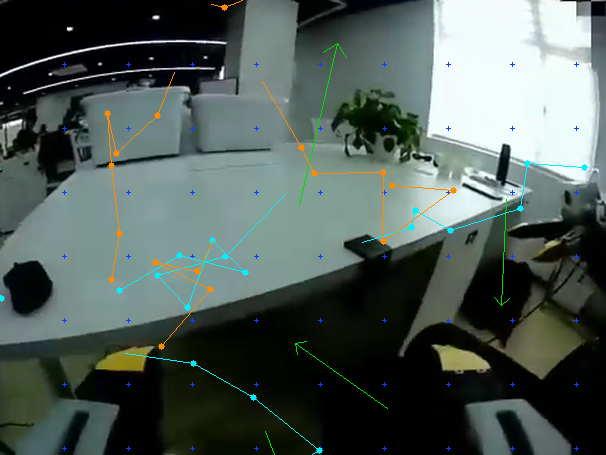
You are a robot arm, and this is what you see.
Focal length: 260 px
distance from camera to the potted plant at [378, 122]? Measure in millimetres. 1033
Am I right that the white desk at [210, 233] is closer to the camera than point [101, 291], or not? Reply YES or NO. NO
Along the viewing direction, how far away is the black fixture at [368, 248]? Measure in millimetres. 338
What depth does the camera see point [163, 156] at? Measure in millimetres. 913
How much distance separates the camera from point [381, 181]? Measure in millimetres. 724
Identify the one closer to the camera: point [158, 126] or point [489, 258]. point [158, 126]
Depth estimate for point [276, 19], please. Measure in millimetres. 2533
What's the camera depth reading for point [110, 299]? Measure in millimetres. 200
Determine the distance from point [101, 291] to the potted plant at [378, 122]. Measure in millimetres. 1114
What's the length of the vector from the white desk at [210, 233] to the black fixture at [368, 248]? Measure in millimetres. 214
